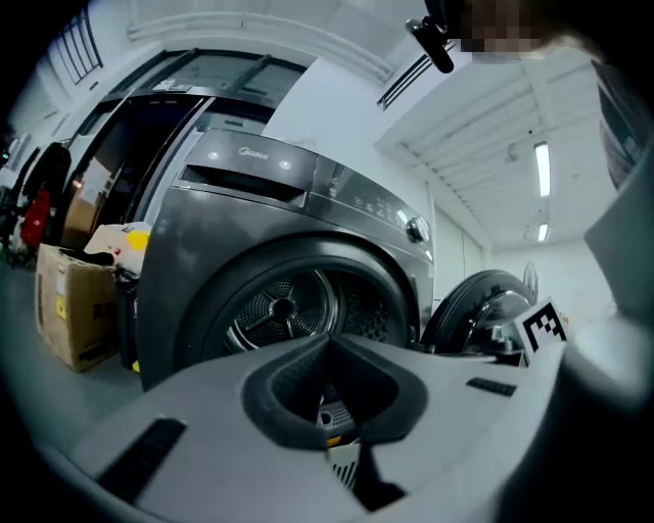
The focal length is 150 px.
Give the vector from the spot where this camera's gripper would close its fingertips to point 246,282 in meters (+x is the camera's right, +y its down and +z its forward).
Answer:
(-0.111, -0.025, 0.073)

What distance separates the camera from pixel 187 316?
0.470ft

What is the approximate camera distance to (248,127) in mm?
1424

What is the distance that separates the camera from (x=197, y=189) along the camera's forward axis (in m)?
0.16

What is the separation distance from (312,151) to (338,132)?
5.580ft

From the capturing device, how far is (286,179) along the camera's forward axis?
207mm

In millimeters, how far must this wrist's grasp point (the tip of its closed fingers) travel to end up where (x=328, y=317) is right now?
641

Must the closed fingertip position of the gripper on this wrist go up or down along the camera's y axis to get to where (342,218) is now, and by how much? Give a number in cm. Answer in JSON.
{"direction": "up", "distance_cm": 12.0}

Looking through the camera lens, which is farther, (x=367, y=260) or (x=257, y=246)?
(x=367, y=260)

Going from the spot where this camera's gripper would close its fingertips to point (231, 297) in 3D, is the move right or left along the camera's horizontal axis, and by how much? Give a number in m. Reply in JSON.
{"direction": "left", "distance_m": 0.128}

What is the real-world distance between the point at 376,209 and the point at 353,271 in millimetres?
124

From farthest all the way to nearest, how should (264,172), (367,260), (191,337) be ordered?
(367,260) → (264,172) → (191,337)

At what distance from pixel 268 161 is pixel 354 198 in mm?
150

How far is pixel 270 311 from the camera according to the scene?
2.025 ft

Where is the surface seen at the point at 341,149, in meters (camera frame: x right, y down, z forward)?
(0.155, -1.149, 1.389)

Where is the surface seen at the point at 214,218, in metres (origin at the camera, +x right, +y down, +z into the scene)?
(-0.140, -0.053, 0.163)

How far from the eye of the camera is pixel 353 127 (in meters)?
1.51

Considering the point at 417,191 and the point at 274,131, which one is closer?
the point at 274,131

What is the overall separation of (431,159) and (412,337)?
2.63 m

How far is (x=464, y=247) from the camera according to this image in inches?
110.04

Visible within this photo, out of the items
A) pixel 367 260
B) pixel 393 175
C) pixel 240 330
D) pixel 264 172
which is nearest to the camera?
pixel 264 172

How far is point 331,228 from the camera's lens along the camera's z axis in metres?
0.22

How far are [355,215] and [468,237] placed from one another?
4460mm

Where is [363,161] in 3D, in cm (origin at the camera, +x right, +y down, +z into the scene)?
(39.7, -107.7, 148.9)

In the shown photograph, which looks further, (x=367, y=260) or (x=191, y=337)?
(x=367, y=260)

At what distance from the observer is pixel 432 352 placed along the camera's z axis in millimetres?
271

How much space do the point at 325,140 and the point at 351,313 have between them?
5.223 feet
